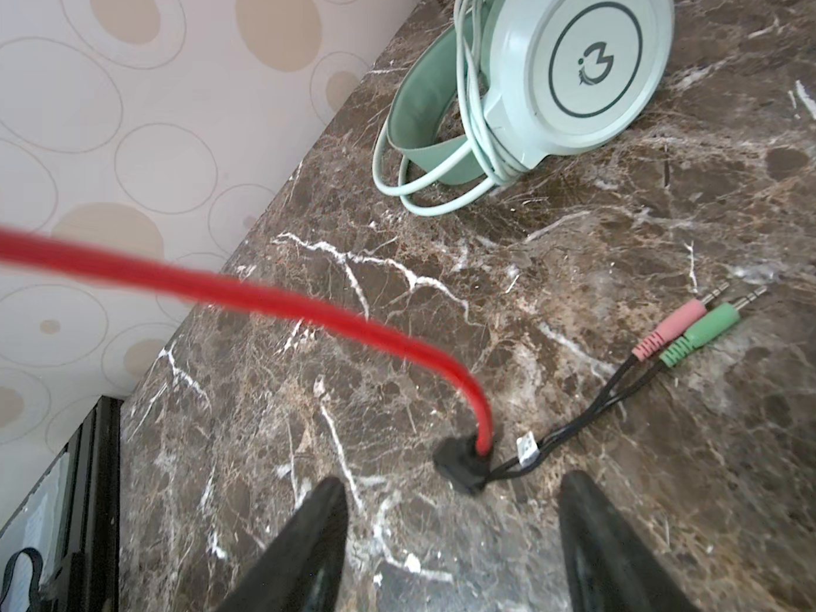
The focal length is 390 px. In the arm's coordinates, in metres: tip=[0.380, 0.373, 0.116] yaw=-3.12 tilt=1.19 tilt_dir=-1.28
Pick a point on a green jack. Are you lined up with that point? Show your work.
Green jack: pixel (710, 328)
Where the gripper would land if it went straight down: (585, 528)
Error right in the picture ≈ 0.069 m
Error up in the picture ≈ 0.063 m
Picture right, in the arm's axes = (cos(yaw), sin(yaw)) = (cos(-3.12), sin(-3.12)) = (-1.000, -0.022)
Picture up, in the arm's axes = (-sin(yaw), cos(yaw)) = (0.022, -1.000)
Move = error right * picture right + error up * picture up = 0.069 * (-1.000, -0.022) + 0.063 * (0.022, -1.000) = (-0.068, -0.065) m
Goal = tip + move = (0.380, 0.373) + (-0.068, -0.065) = (0.312, 0.308) m
Distance to move = sqrt((-0.068)^2 + (-0.065)^2) = 0.094 m
Lined up (within 0.02 m)? 0.094 >= 0.02, so no
